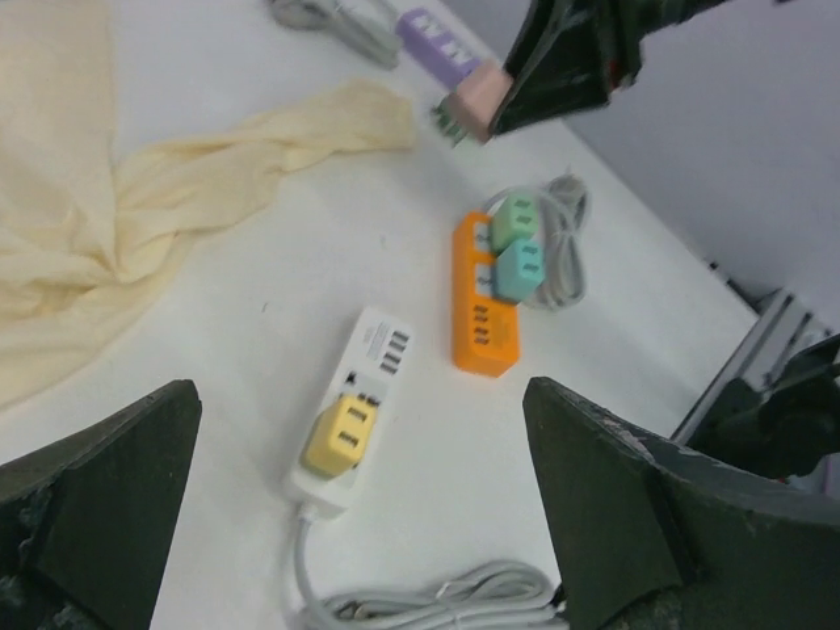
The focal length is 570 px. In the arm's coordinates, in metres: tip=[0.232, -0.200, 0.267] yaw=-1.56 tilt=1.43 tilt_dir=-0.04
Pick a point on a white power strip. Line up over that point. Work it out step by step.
White power strip: pixel (373, 366)
Going straight down, the gripper lands at: (241, 548)
Offset right in the picture ≈ 0.080 m
Offset up in the picture ≈ 0.127 m
Picture right, in the arm's axes = (cos(yaw), sin(yaw)) = (cos(-1.56), sin(-1.56)) = (0.011, -1.000)
Picture up, in the arm's axes = (-sin(yaw), cos(yaw)) = (1.000, 0.011)
Move = offset right * picture right + offset up * picture up = 0.080 * (0.011, -1.000) + 0.127 * (1.000, 0.011) = (0.128, -0.079) m
Goal = tip + move = (0.232, -0.200) + (0.128, -0.079) = (0.360, -0.279) m
Length of the move = sqrt(0.128^2 + (-0.079)^2) = 0.150 m
Already lined up (within 0.02 m)? 0.150 >= 0.02, so no
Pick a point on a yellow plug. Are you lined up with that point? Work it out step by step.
Yellow plug: pixel (337, 442)
Going straight down, the gripper lands at: (241, 548)
Offset right in the picture ≈ 0.042 m
Offset up in the picture ≈ 0.050 m
Picture right, in the arm's axes = (cos(yaw), sin(yaw)) = (cos(-1.56), sin(-1.56)) = (0.011, -1.000)
Picture up, in the arm's axes = (-sin(yaw), cos(yaw)) = (1.000, 0.011)
Move = offset right * picture right + offset up * picture up = 0.042 * (0.011, -1.000) + 0.050 * (1.000, 0.011) = (0.050, -0.041) m
Goal = tip + move = (0.232, -0.200) + (0.050, -0.041) = (0.282, -0.241) m
Length of the move = sqrt(0.050^2 + (-0.041)^2) = 0.065 m
Lined up (within 0.02 m)? 0.065 >= 0.02, so no
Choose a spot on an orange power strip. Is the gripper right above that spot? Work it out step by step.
Orange power strip: pixel (484, 318)
Going straight down, the gripper lands at: (241, 548)
Offset right in the picture ≈ 0.183 m
Offset up in the picture ≈ 0.188 m
Picture right, in the arm's axes = (cos(yaw), sin(yaw)) = (cos(-1.56), sin(-1.56)) = (0.011, -1.000)
Picture up, in the arm's axes = (-sin(yaw), cos(yaw)) = (1.000, 0.011)
Move = offset right * picture right + offset up * picture up = 0.183 * (0.011, -1.000) + 0.188 * (1.000, 0.011) = (0.190, -0.181) m
Goal = tip + move = (0.232, -0.200) + (0.190, -0.181) = (0.422, -0.381) m
Length of the move = sqrt(0.190^2 + (-0.181)^2) = 0.262 m
Lined up (within 0.02 m)? 0.262 >= 0.02, so no
